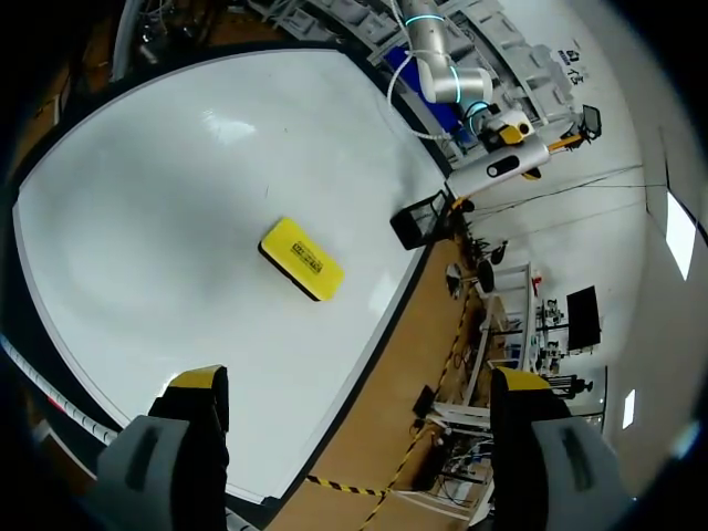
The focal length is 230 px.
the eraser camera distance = 10.7 inches
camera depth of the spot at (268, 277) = 10.4 inches
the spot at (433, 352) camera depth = 69.8 inches
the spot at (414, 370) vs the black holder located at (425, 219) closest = the black holder located at (425, 219)
